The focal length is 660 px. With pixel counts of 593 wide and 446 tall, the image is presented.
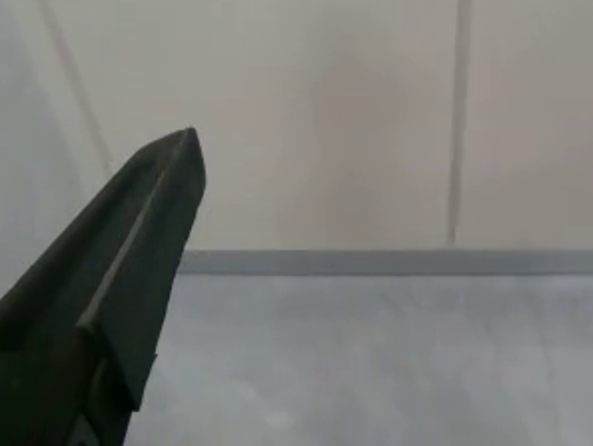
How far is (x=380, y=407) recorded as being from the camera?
0.80 m

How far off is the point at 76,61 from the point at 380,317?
1.569ft

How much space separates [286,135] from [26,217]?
26.5 cm

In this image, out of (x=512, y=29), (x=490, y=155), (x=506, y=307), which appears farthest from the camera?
(x=506, y=307)

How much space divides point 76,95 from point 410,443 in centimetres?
52.8

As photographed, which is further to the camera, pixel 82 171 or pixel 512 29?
pixel 82 171

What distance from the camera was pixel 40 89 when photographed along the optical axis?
69.3 centimetres

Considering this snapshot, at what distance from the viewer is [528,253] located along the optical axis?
2.820ft

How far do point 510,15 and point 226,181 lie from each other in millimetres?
372

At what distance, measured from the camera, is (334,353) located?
0.85 m

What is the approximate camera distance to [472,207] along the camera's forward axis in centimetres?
75.3

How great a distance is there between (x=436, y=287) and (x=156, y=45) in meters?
0.48

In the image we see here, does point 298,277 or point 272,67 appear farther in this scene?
point 298,277

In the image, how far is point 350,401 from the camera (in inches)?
31.74

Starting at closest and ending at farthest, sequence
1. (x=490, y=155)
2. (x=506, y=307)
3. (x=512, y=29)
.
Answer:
1. (x=512, y=29)
2. (x=490, y=155)
3. (x=506, y=307)

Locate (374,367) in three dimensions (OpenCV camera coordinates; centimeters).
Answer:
(10.0, 18.0, 83.2)

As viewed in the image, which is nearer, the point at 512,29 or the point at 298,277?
the point at 512,29

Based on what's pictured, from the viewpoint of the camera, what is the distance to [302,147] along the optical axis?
28.34 inches

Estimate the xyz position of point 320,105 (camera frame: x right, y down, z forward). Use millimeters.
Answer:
(26, -122, 674)

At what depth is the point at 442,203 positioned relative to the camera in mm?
756

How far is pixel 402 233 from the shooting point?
801 millimetres

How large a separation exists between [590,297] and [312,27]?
1.752 feet

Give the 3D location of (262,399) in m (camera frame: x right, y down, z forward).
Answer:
(-0.037, 0.212, 0.826)
